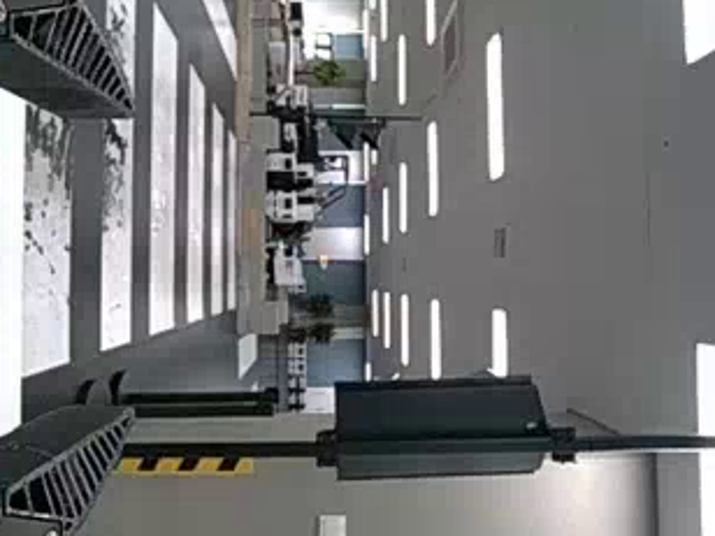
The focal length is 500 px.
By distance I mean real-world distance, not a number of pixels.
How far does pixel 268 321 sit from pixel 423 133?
142.82 inches

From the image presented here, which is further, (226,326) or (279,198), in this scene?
(279,198)

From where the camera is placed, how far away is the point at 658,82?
2.46 meters

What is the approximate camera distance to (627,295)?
273.0 centimetres

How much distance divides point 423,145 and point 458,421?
6438mm

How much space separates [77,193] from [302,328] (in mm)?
10648

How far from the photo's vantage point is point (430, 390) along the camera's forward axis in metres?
1.78

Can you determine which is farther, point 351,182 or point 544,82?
point 351,182

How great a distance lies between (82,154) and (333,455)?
179.1 cm

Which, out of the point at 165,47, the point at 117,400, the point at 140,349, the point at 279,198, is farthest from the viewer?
the point at 279,198

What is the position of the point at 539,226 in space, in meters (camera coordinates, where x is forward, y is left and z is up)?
(3.788, -1.326, 0.308)

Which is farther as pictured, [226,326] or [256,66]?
[256,66]

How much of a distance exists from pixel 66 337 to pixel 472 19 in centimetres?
503.4

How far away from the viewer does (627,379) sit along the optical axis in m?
2.72

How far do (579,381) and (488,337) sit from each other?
1660 mm

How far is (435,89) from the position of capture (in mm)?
6809

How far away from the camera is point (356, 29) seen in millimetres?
11704

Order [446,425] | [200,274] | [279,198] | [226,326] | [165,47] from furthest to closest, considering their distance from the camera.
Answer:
[279,198], [226,326], [200,274], [165,47], [446,425]

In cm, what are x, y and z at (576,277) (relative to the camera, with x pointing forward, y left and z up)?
(325.9, -136.8, -5.7)

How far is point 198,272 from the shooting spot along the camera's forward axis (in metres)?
4.58

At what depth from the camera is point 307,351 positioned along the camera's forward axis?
12724 mm

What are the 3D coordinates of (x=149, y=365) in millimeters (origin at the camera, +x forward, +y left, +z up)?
(3232, 1378, -647)

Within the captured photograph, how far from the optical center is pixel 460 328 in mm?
5749
